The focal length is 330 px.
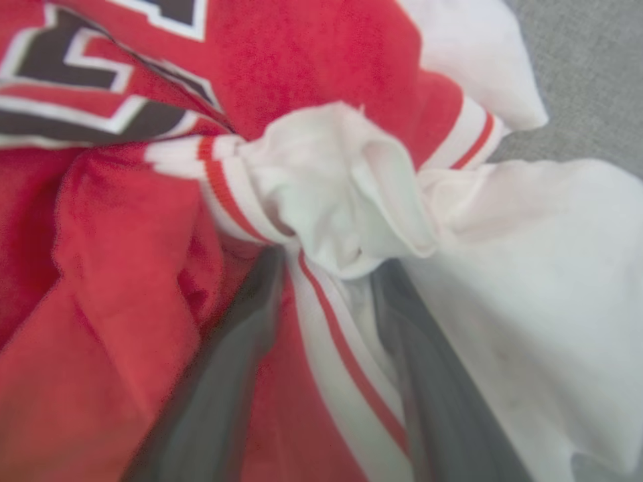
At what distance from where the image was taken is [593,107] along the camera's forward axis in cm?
8.7

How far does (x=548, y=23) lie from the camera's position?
89 mm

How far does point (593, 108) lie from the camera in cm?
8.7

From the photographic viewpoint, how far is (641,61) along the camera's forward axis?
8.5 centimetres

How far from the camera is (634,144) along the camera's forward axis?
0.281ft

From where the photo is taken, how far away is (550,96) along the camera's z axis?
0.088m

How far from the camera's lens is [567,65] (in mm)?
88

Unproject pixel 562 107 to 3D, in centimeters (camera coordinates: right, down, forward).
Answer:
(6.9, -3.9, 8.8)

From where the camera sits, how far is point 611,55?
0.086 meters

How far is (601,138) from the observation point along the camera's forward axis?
0.087 metres
